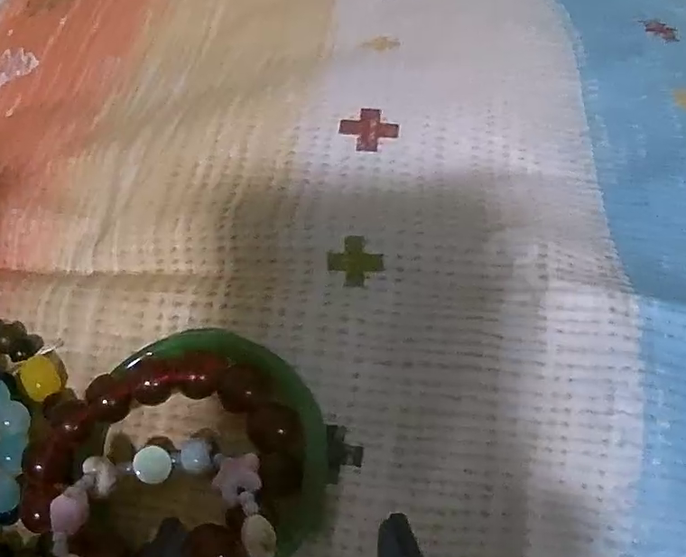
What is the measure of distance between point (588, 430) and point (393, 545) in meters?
0.068

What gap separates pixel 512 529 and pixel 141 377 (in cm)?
10.5

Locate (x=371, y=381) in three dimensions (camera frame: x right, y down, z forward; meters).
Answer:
(0.008, 0.027, 0.146)

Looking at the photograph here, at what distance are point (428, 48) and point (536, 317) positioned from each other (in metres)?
0.129

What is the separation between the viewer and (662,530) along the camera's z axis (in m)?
0.120

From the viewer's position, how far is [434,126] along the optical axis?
0.633ft

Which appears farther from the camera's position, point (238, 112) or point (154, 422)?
point (238, 112)

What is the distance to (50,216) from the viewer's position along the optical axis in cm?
18.2

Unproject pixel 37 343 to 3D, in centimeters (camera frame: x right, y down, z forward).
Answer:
(-9.6, 1.7, 15.6)

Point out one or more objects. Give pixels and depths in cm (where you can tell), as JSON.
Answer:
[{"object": "striped patterned cloth", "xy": [476, 317], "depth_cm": 15.2}, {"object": "dark red bead bracelet", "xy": [160, 398]}, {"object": "green bangle", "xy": [299, 399]}]

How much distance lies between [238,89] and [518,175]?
109mm

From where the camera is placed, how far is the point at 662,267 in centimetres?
16.1

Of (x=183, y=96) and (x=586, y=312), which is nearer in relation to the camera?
(x=586, y=312)

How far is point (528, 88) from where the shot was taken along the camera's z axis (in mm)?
206

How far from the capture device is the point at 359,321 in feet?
0.507

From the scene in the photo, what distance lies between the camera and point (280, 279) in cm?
16.3

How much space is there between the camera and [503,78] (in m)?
0.209
